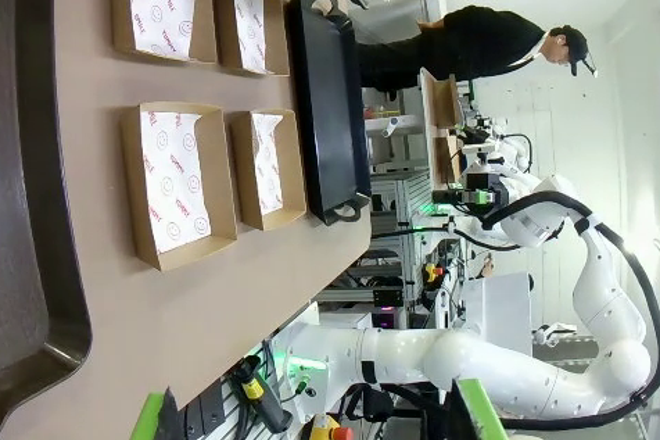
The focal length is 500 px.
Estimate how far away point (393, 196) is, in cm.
262.8
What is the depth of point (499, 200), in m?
0.95
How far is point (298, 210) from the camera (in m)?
0.74
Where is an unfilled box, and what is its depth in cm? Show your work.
Location: (178, 138)
Endpoints: (169, 103), (189, 263)
Apparent size = sqrt((189 - 169)**2 + (263 - 103)**2) = 161 px
Physical size ~ 15.4 cm
Depth = focal length * physical size / apparent size = 500 * 15.4 / 161 = 47.8 cm
